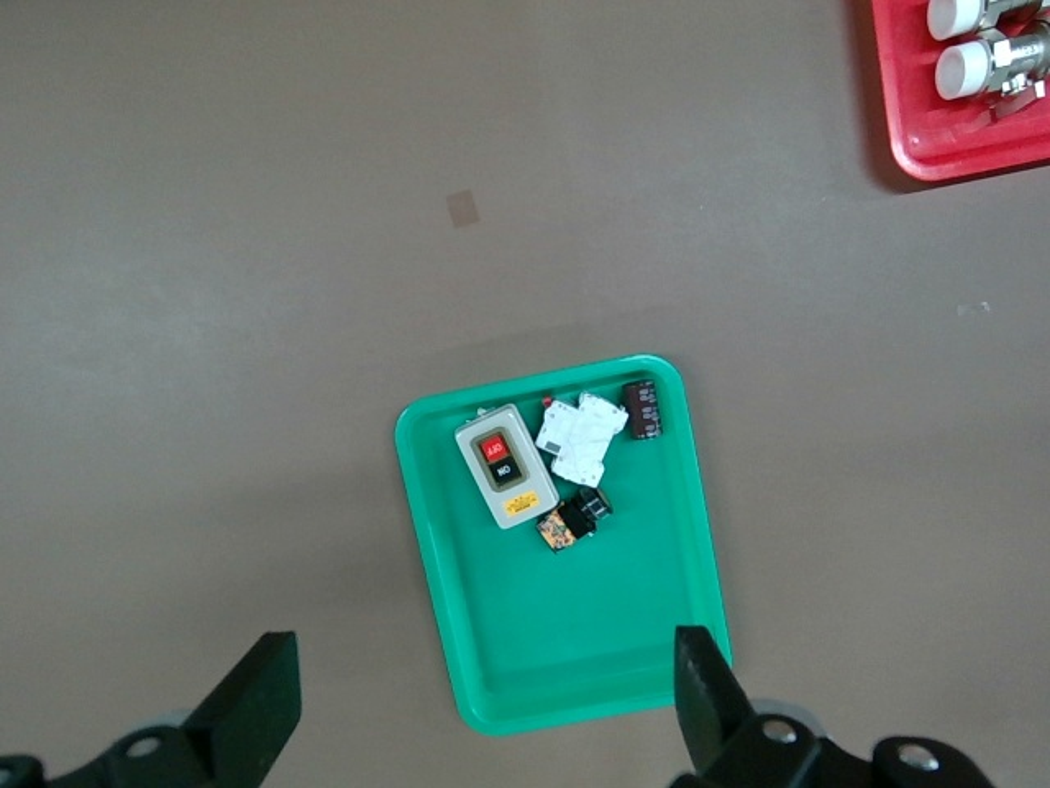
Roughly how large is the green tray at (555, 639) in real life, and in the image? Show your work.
True size ≈ 32.8 cm
Edges: (532, 377), (599, 717)
Size in pixels = √((599 - 532)² + (717 - 377)²) = 347 px
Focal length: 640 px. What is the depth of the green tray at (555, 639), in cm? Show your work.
Distance from the camera = focal length × true size / size in pixels = 640 × 32.8 / 347 = 60.5 cm
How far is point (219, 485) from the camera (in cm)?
61.1
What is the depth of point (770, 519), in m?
0.605
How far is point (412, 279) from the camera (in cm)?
58.3
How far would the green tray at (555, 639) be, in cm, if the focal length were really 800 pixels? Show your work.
Distance from the camera = focal length × true size / size in pixels = 800 × 32.8 / 347 = 75.6 cm
